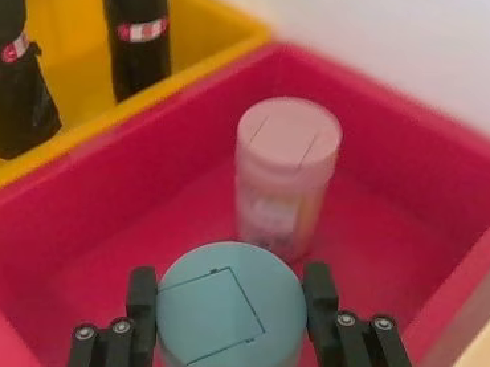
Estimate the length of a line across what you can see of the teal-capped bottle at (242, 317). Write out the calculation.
Actual size: about 4.3 cm
Endpoints: (156, 317), (306, 317)
Size in pixels = 306 - 156 = 150 px
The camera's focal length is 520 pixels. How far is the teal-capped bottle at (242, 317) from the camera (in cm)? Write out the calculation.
Depth = focal length * actual size / size in pixels = 520 * 4.3 / 150 = 14.9 cm
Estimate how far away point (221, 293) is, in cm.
15.4
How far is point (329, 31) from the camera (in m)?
0.320
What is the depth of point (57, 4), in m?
0.398
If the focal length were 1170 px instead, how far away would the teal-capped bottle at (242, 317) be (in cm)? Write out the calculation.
Depth = focal length * actual size / size in pixels = 1170 * 4.3 / 150 = 33.5 cm
